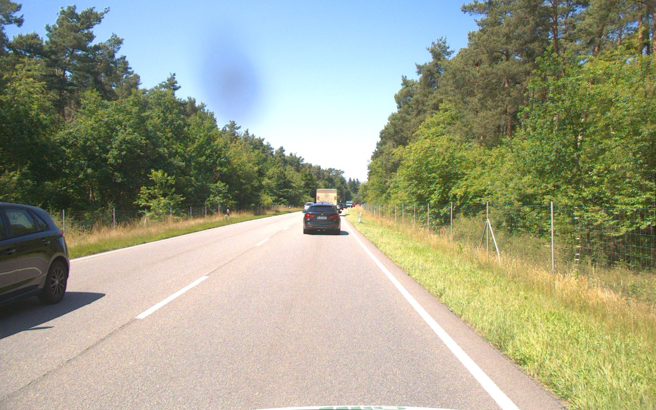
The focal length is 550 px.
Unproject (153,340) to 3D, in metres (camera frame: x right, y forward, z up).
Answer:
(-2.01, 6.16, -1.48)

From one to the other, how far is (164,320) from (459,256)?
982 centimetres

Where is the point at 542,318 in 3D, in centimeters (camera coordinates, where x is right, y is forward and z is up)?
(270, 713, -144)

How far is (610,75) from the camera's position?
71.9 ft

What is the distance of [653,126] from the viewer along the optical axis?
65.1 feet

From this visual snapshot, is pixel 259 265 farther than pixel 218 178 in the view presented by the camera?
No

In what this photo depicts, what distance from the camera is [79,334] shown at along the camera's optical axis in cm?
634

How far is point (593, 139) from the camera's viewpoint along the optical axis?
19.2 m

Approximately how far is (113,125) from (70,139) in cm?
556

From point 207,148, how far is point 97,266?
2074 inches

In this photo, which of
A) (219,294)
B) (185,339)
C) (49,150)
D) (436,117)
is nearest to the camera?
(185,339)

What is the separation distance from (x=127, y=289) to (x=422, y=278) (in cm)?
557

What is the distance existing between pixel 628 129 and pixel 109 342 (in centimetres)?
1863

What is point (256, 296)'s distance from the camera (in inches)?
359

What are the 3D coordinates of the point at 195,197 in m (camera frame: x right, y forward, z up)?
(-13.51, 54.14, 0.34)

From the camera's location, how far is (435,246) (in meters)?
18.7

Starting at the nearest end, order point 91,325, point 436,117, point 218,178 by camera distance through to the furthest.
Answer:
point 91,325 < point 436,117 < point 218,178

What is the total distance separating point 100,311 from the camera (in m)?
7.76

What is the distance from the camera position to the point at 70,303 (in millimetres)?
8206

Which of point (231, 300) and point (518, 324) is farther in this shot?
point (231, 300)

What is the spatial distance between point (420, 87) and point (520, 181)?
43.5m

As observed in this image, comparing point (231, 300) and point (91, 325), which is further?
point (231, 300)

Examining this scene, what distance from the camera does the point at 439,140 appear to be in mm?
43533
